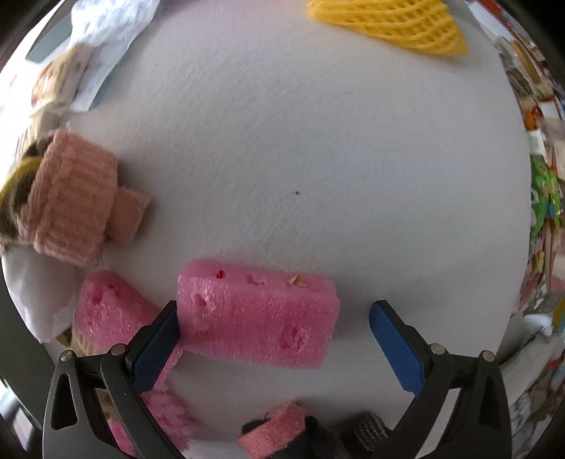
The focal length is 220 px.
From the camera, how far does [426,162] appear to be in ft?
0.355

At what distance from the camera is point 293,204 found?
0.113 m

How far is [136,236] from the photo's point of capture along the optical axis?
113 millimetres

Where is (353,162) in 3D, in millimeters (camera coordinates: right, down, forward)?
(42, -43, 108)

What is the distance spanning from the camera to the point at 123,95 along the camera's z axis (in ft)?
0.301

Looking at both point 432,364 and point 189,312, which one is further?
point 189,312

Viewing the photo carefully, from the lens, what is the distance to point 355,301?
12.5cm

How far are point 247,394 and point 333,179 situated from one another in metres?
0.165

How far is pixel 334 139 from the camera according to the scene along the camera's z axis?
0.106 metres

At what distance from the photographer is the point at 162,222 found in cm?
11.2

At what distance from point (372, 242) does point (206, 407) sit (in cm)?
19.0

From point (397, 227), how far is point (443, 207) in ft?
0.141

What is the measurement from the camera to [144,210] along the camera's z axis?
0.326ft

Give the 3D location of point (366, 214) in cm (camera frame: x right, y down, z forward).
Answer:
(5.0, -1.5, 11.4)

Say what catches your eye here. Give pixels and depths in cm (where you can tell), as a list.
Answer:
- pink foam block (257, 317): 8.9 cm
- yellow foam net (392, 25)
- peach ribbed knit roll (73, 197)

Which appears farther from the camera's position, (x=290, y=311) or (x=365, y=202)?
(x=365, y=202)

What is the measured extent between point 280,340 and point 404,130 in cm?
13.7

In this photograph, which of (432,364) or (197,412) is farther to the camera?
(197,412)
